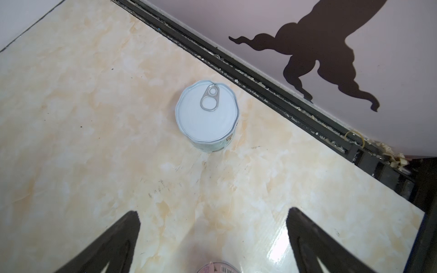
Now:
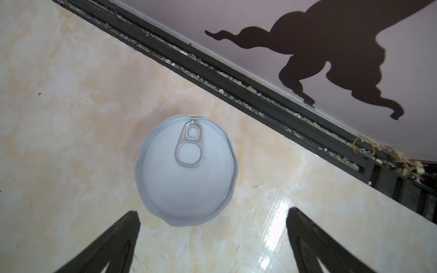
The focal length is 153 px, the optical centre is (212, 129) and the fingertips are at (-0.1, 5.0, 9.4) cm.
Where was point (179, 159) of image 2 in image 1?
[202, 105]
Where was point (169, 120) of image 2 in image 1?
[199, 82]
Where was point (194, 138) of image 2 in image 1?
[213, 94]
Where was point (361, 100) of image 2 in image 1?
[346, 94]
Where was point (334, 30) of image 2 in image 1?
[318, 35]
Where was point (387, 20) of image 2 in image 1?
[351, 27]
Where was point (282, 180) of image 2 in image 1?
[275, 146]
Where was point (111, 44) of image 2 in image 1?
[161, 41]
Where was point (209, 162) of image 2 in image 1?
[221, 109]
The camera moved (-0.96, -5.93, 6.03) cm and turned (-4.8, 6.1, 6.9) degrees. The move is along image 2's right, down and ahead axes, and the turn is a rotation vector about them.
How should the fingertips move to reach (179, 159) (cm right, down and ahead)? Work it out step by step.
Same point in image 1: (202, 105)
Lens distortion: small
With the camera's turn undone = (202, 105) rotated by (4.8, -6.1, -6.9) degrees = (181, 94)
Shift in y = 94 - 159 = -65 px
Pixels from centre = 94 - 129 = -35 px
Depth = (focal length * move down - pixels from centre * move ahead) / shift = (153 * (-5.93) - (-35) * 6.03) / (-65) = (-907.29 - (-211.05)) / (-65) = -696.24 / (-65) = 10.7 cm
Right of the camera: about -2.3 cm
Down from the camera: about 1.9 cm
From the fingertips = (right, down, depth) - fingertips = (-2.3, 1.9, 10.7) - (-0.1, 5.0, 9.4) = (-2.2, -3.1, 1.3) cm
Would the fingertips close on that exact spot? no
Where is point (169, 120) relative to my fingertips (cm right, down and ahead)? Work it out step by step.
Same point in image 1: (199, 82)
Lens distortion: small
With the camera's turn undone = (199, 82) rotated by (4.8, -6.1, -6.9) degrees = (175, 70)
Shift in y = 70 - 120 = -50 px
Pixels from centre = 70 - 129 = -59 px
Depth = (focal length * move down - pixels from centre * move ahead) / shift = (153 * (-5.93) - (-59) * 6.03) / (-50) = (-907.29 - (-355.77)) / (-50) = -551.52 / (-50) = 11.0 cm
Right of the camera = (x - centre x) * depth / focal length = (169 - 212) * 11.0 / 153 = -3.1 cm
Down from the camera = (y - centre y) * depth / focal length = (120 - 129) * 11.0 / 153 = -0.6 cm
From the fingertips = (right, down, depth) - fingertips = (-3.1, -0.6, 11.0) - (-0.1, 5.0, 9.4) = (-3.0, -5.6, 1.6) cm
Would the fingertips close on that exact spot? no
